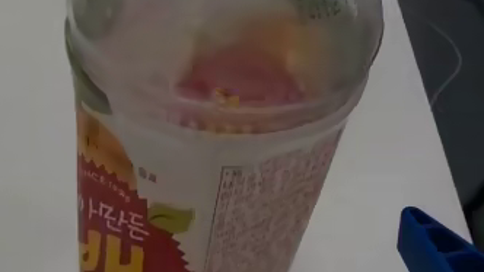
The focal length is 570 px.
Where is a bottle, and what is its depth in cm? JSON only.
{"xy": [220, 38], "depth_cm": 10.0}
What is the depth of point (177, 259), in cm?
13.5
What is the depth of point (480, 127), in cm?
163.6
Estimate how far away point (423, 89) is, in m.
0.348
